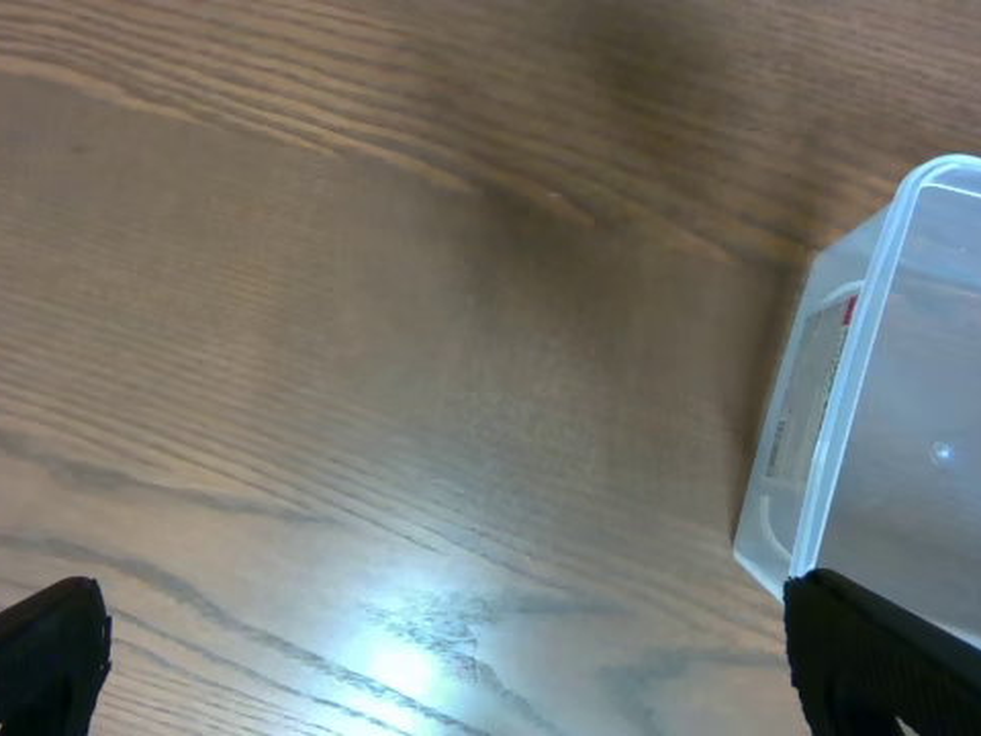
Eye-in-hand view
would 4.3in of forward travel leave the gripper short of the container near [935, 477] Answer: Yes.
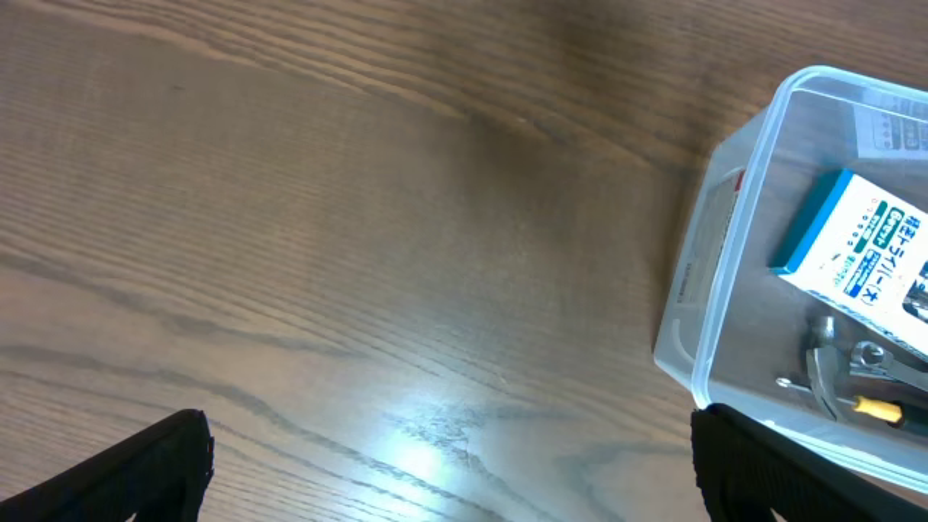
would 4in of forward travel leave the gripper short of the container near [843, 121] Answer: Yes.
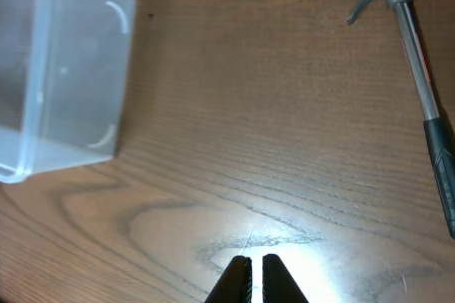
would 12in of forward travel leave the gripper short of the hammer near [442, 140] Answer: No.
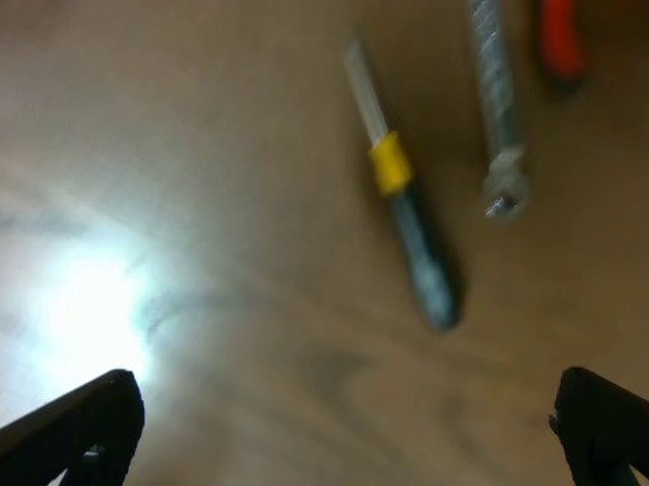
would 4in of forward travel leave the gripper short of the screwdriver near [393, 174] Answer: Yes.
